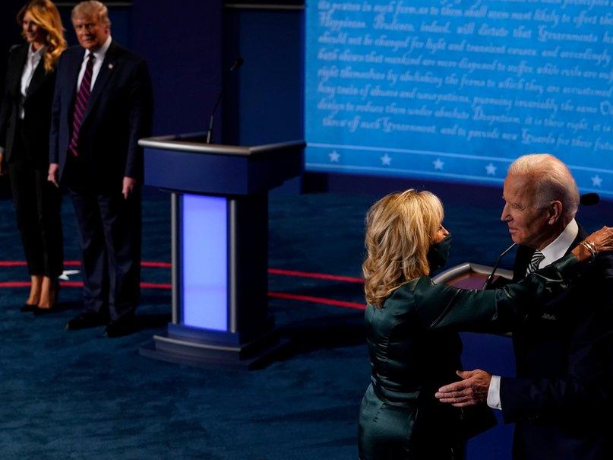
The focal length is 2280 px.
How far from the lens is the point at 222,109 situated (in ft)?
70.3

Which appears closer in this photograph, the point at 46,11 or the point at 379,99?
the point at 46,11

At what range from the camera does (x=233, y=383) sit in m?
11.3

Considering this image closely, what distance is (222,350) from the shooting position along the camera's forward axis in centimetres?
1178

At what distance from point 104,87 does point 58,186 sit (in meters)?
0.83

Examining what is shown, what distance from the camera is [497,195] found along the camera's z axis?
66.7ft

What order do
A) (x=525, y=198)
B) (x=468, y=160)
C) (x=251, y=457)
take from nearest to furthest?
1. (x=525, y=198)
2. (x=251, y=457)
3. (x=468, y=160)

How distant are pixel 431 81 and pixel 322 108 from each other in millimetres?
1394

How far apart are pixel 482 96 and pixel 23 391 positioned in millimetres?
9081

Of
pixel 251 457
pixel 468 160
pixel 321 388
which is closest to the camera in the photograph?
pixel 251 457

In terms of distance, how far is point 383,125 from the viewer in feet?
66.9

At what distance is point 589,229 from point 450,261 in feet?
8.95

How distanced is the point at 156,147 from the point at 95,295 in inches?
67.6

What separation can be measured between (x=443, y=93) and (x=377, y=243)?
13.9 metres

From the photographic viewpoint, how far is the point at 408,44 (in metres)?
19.7

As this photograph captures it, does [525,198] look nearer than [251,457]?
Yes

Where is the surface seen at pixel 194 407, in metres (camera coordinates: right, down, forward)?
(-0.52, 0.83, 10.60)

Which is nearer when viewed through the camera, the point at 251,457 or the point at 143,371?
the point at 251,457

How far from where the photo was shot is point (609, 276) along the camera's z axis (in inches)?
208

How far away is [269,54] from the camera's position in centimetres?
2142

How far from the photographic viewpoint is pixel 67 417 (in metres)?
10.3

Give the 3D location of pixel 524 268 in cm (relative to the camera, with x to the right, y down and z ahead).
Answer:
(57, 10, 591)

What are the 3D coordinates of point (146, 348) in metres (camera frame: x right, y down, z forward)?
(-0.85, 0.63, 12.13)
